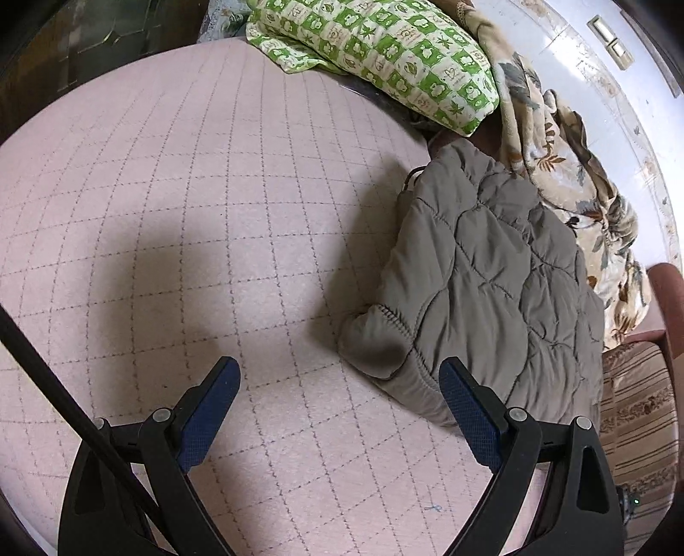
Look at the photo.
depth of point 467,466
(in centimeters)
19.4 cm
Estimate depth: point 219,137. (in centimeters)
21.9 cm
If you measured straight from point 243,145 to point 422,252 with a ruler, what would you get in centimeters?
20.7 cm
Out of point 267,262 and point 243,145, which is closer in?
point 267,262
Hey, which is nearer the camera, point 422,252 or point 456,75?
point 422,252
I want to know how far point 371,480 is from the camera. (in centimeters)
15.1 cm
